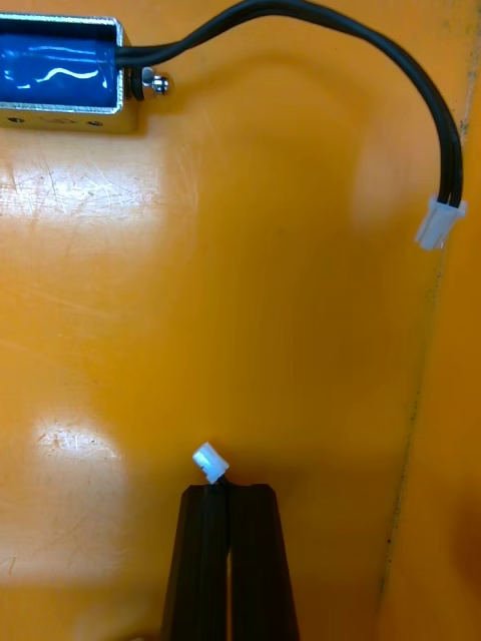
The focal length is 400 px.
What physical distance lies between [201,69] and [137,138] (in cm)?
1.9

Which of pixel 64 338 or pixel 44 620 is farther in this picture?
pixel 44 620

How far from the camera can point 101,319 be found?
92 mm

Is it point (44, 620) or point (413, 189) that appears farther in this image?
point (44, 620)

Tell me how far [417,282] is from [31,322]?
9.2 cm

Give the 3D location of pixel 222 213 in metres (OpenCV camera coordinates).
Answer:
(-0.002, -0.022, 0.088)

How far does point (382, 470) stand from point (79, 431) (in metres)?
0.081

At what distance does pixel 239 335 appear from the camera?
9.5 cm

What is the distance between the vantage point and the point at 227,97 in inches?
3.22

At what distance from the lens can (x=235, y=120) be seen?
0.083m

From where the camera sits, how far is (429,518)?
0.325ft

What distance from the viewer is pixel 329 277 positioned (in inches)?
3.66

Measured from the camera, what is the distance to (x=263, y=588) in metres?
0.071

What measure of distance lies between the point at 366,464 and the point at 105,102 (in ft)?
0.346

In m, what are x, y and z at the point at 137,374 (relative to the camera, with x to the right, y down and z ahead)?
(-0.023, 0.015, 0.096)

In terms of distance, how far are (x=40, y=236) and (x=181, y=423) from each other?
0.056m

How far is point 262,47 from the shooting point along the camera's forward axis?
0.080 meters

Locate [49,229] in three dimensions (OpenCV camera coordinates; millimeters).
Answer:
(-40, -18, 86)

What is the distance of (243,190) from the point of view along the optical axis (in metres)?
0.087

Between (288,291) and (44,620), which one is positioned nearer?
(288,291)
